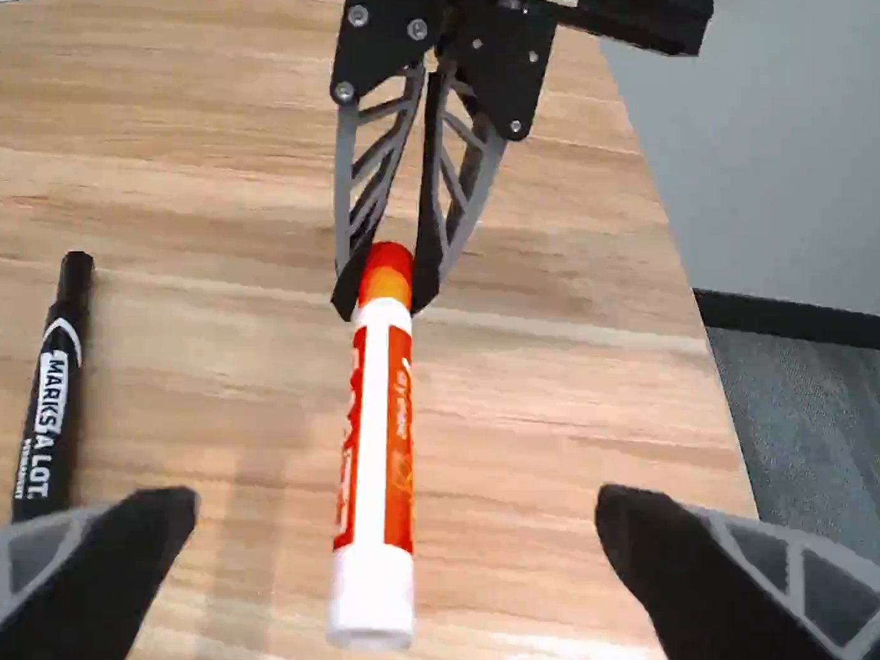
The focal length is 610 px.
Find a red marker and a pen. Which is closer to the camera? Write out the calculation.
Red marker: at (369, 609), depth: about 11.8 cm
Pen: at (50, 422), depth: about 21.1 cm
Depths: 11.8 < 21.1
Closer: red marker
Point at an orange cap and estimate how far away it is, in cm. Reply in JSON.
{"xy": [386, 279], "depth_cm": 18.4}
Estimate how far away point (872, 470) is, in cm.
123.9
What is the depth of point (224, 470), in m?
0.228
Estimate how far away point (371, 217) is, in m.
0.179
